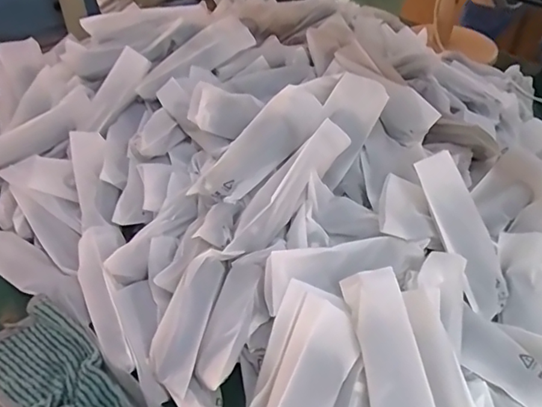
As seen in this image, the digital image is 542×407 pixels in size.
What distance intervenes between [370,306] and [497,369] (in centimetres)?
12.5

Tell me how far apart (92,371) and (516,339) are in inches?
14.63

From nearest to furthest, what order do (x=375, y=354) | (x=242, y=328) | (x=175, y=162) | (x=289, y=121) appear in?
(x=375, y=354) < (x=242, y=328) < (x=289, y=121) < (x=175, y=162)

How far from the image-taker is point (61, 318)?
463 millimetres

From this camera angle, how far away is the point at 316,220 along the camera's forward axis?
44.1 centimetres

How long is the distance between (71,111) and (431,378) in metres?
0.467

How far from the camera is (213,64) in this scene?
563 millimetres

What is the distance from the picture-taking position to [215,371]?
39.0cm

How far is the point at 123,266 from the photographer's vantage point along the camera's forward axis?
457 millimetres

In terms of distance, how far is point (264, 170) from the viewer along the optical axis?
0.470 m

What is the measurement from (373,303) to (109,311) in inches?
9.48

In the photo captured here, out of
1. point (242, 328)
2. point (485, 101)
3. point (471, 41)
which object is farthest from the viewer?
point (471, 41)

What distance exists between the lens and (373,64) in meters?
0.574

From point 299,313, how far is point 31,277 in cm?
29.8

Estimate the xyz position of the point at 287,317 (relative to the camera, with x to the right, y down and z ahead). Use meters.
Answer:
(0.013, 0.093, 0.394)

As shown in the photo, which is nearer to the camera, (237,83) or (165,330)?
(165,330)

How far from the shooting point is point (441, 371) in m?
0.373

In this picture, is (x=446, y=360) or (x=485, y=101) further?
(x=485, y=101)

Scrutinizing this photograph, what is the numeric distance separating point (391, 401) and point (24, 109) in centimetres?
55.5

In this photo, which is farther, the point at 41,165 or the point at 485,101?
the point at 485,101

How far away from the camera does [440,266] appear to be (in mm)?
409

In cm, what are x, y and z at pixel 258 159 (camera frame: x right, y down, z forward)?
(-1.2, -4.3, 46.9)

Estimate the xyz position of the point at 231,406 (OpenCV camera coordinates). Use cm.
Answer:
(-3.4, 17.4, 41.3)
